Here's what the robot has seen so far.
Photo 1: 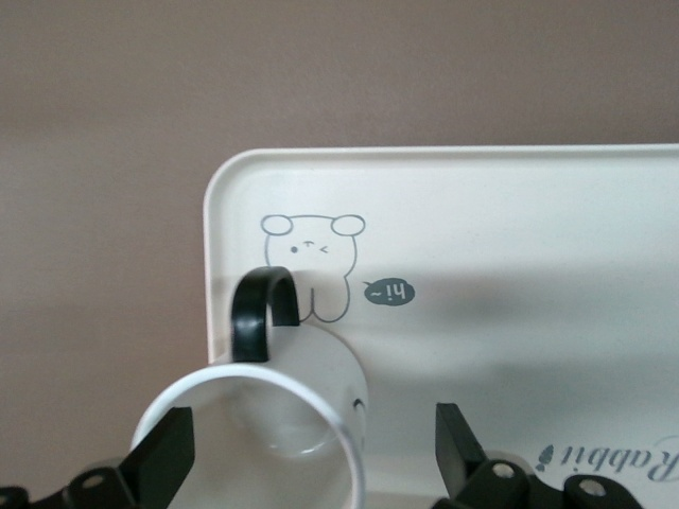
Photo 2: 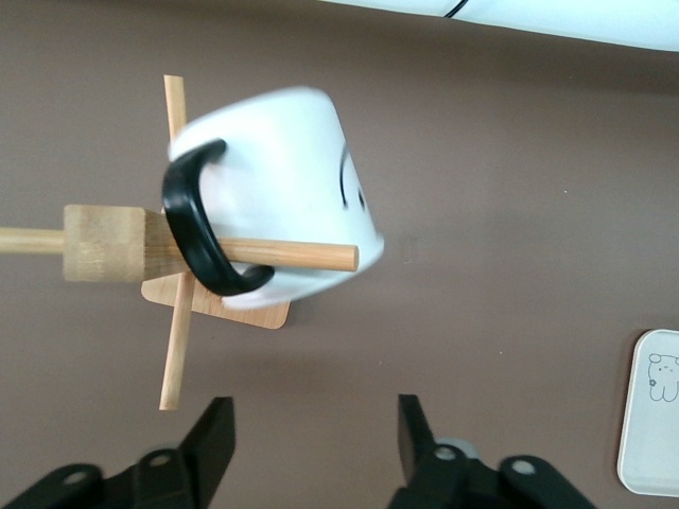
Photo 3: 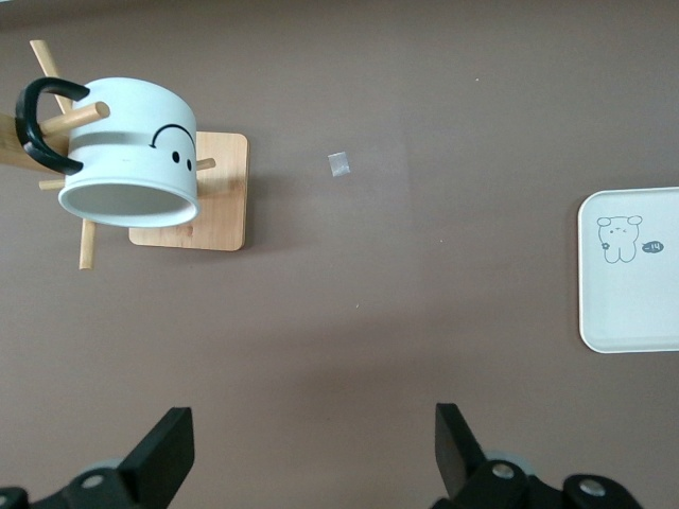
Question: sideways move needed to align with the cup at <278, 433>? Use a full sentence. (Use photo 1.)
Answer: The side-to-side move that centers the gripper on the cup at <278, 433> is 0.028 meters left.

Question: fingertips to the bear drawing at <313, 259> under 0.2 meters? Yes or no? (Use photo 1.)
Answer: yes

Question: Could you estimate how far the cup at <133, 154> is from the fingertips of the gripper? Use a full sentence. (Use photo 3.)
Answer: From the fingertips, the distance to the cup at <133, 154> comes to 0.217 meters.

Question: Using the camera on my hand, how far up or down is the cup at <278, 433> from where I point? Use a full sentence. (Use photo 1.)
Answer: Aligning the fingers with the cup at <278, 433>, as seen in the wrist camera, takes a vertical move of 0.049 meters down.

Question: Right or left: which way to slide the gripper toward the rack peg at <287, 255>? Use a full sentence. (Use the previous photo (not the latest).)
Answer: To center on the rack peg at <287, 255>, the arm must translate left.

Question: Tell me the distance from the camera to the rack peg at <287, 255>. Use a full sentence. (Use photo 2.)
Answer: The camera is separated from the rack peg at <287, 255> by 0.152 meters.

